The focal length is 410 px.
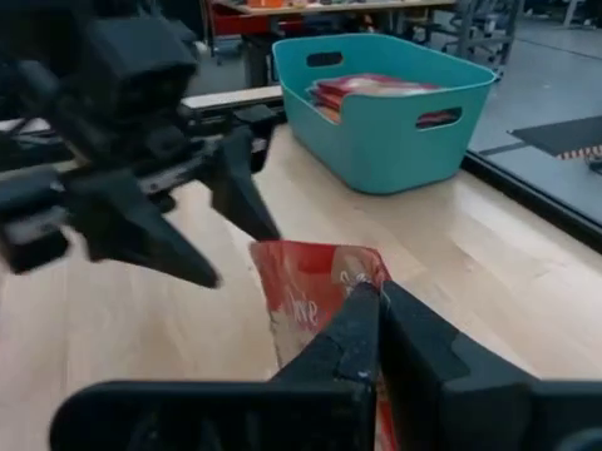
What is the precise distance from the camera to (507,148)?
2.50 meters

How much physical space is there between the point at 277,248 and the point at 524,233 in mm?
331

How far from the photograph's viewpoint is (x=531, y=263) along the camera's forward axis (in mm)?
349

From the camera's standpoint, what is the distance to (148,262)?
0.762ft

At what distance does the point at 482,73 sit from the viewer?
437 mm

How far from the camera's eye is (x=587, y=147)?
2486 mm

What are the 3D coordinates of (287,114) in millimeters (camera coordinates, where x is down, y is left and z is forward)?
(-149, 16, 549)

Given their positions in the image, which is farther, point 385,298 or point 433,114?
point 433,114

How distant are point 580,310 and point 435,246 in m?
0.13

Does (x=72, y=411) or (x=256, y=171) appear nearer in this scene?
(x=72, y=411)

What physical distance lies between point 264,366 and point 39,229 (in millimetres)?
155

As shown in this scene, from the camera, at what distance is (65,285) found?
1.137 ft

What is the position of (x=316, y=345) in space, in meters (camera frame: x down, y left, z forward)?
(0.020, -0.003, 0.069)

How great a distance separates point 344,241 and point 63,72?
0.25m

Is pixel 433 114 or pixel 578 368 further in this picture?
pixel 433 114

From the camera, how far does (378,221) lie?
410 mm

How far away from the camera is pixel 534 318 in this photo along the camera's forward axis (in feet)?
0.98
